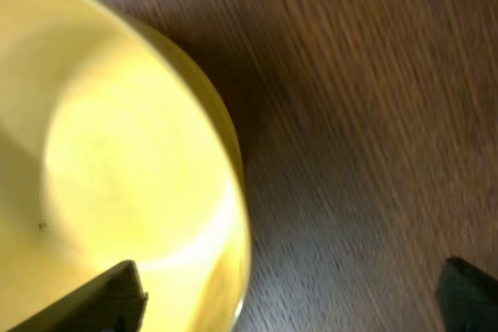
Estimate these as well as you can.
<question>Homework: given the wrist camera view, must the robot's hand move up or down to point directly at the yellow bowl @ (x=84, y=154)?</question>
<answer>Up</answer>
<question>Operator check: the yellow bowl @ (x=84, y=154) left or right of TCP?</question>
<answer>Left</answer>
